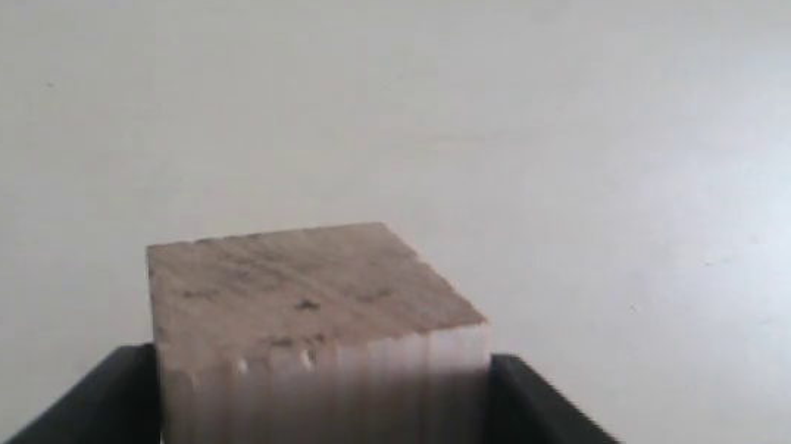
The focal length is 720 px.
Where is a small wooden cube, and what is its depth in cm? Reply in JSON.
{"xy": [325, 360], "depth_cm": 10.6}
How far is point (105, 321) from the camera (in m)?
0.23
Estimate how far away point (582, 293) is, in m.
0.28
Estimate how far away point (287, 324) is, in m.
0.11
